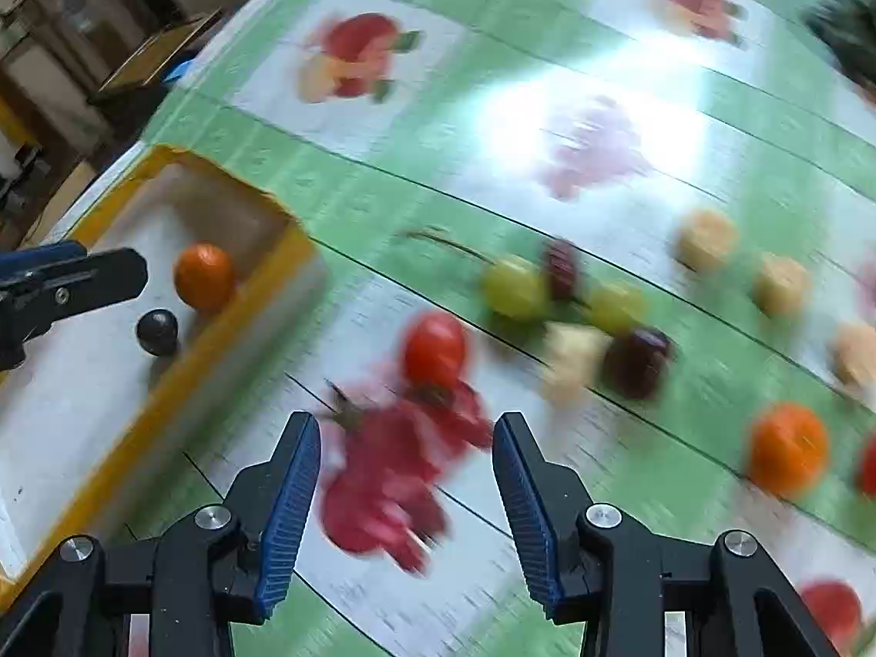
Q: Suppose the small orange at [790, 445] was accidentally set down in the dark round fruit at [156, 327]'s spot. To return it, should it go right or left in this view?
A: Right
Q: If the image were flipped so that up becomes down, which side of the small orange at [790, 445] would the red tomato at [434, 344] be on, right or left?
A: Left
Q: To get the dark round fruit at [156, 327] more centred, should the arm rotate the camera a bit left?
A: Yes
